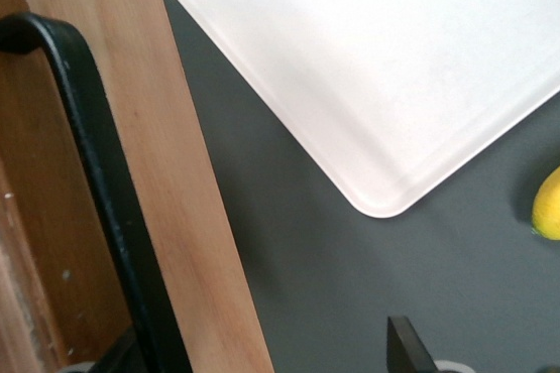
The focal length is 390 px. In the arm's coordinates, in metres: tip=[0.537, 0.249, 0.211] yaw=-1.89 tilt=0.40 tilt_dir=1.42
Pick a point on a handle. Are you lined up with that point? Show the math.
Handle: pixel (20, 32)
Going straight down, the gripper lands at: (379, 201)
Gap right in the picture ≈ -0.056 m
Gap up in the picture ≈ 0.108 m
Picture right, in the arm's axes = (cos(yaw), sin(yaw)) = (cos(-1.89), sin(-1.89)) = (-0.314, -0.949)
Picture up, in the arm's axes = (-sin(yaw), cos(yaw)) = (0.949, -0.314)
Move = gap right · picture right + gap up · picture up = -0.056 · (-0.314, -0.949) + 0.108 · (0.949, -0.314) = (0.120, 0.019) m
Target = tip + move = (0.537, 0.249) + (0.120, 0.019) = (0.657, 0.268) m
Distance to move = √(0.120² + 0.019²) = 0.121 m
Lined up (within 0.02 m)? 0.121 ≥ 0.02, so no
